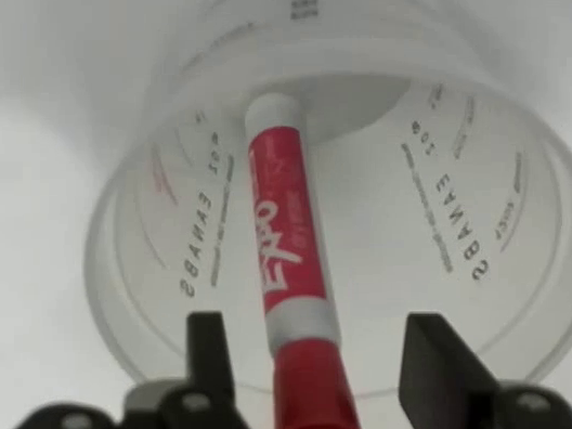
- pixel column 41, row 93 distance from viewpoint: 9.6 inches
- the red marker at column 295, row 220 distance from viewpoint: 7.6 inches
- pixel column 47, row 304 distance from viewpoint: 11.6 inches
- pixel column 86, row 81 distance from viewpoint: 9.6 inches
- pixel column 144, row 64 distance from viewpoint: 9.5 inches
